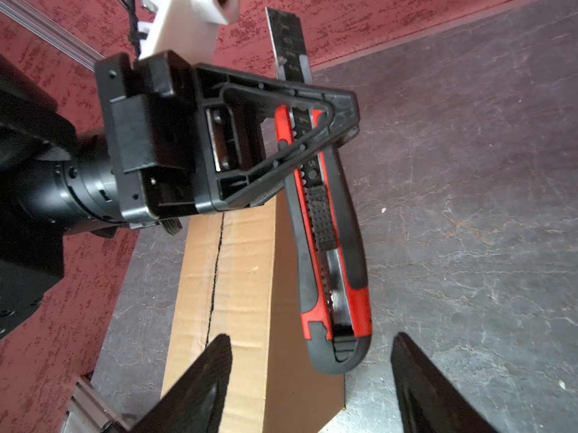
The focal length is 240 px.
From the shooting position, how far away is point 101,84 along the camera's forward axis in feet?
0.334

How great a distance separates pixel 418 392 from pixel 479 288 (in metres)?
0.257

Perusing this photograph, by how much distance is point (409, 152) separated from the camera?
341mm

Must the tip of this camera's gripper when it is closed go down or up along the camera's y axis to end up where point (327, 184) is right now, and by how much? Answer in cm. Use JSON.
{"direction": "up", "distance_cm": 6.4}

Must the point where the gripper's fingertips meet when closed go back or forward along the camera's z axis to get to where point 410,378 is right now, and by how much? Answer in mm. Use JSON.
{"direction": "back", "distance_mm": 21}

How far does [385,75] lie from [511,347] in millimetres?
391

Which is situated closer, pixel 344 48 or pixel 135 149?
pixel 135 149

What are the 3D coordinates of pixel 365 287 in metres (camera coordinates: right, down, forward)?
(0.040, 0.034, 0.125)

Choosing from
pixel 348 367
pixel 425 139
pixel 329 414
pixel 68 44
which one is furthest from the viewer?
pixel 68 44

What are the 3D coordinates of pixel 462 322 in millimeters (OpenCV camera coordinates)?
(193, 110, 259)

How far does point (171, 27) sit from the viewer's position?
12.7 centimetres

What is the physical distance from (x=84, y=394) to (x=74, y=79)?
0.719 meters

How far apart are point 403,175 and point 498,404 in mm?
257

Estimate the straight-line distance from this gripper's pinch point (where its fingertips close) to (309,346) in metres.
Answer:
0.046

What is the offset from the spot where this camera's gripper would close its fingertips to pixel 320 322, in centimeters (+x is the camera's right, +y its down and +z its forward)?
(1.1, 0.5, 3.7)

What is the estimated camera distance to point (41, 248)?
15.9cm

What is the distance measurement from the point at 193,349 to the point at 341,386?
184mm

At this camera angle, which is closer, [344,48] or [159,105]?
[159,105]

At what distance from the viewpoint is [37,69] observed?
0.588 metres

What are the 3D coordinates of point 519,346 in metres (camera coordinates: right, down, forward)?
(0.231, 0.122, 0.229)

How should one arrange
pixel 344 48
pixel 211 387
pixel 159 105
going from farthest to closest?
1. pixel 344 48
2. pixel 159 105
3. pixel 211 387

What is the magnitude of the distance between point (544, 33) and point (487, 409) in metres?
0.423

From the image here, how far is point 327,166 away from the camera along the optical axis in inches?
4.90

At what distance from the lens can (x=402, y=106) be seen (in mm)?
366

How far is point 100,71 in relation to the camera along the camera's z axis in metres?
0.102

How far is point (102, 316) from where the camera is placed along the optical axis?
2.309 feet

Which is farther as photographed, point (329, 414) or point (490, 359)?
point (329, 414)
